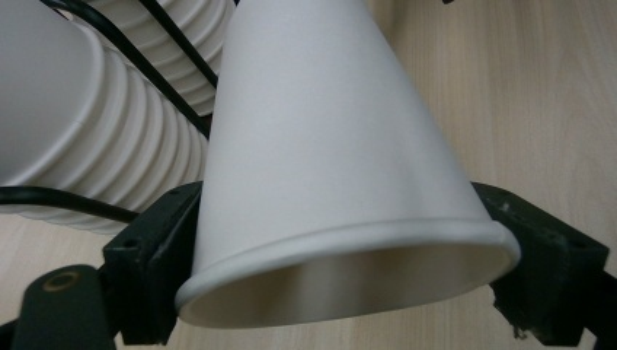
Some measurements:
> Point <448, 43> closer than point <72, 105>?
No.
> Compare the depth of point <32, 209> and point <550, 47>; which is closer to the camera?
Point <32, 209>.
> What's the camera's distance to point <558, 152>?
187 mm.
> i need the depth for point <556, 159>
186 mm.
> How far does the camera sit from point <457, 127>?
207 mm.
